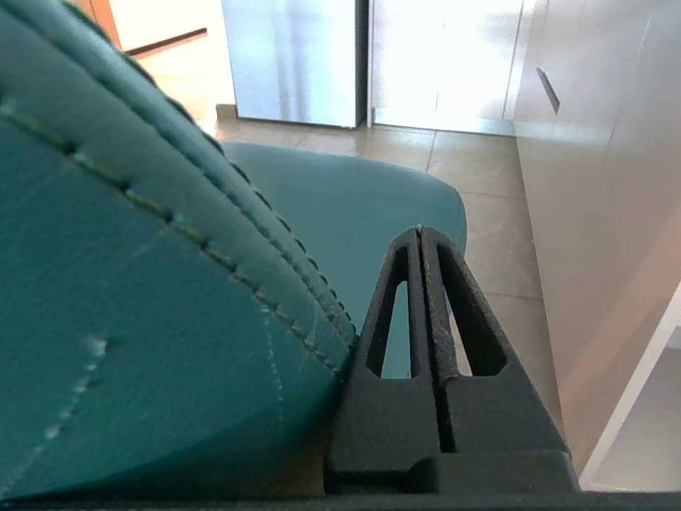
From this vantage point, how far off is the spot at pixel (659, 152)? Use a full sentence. The distance between the camera and the spot at pixel (659, 152) comes out to 0.57 metres.
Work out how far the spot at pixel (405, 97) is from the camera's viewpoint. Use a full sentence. Measured from the camera, the spot at pixel (405, 97) is 2.21 metres away.
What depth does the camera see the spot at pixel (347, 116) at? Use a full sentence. The z-distance from the camera to the spot at pixel (347, 116) is 2.26 metres.
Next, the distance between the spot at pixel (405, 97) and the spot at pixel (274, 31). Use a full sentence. The straight-line distance between the spot at pixel (405, 97) and the spot at pixel (274, 31) is 0.68 metres.
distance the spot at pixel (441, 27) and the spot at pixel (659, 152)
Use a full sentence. The actual distance between the spot at pixel (441, 27) and the spot at pixel (659, 152) is close to 1.65 metres.
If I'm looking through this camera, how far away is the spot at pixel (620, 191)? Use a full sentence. The range from the camera to the spot at pixel (620, 191) is 0.70 metres.
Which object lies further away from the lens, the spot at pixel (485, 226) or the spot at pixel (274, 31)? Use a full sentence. Between the spot at pixel (485, 226) and the spot at pixel (274, 31), the greater distance from the camera belongs to the spot at pixel (274, 31).
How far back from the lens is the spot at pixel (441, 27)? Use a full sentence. The estimated depth of the spot at pixel (441, 27) from the camera is 1.98 metres.
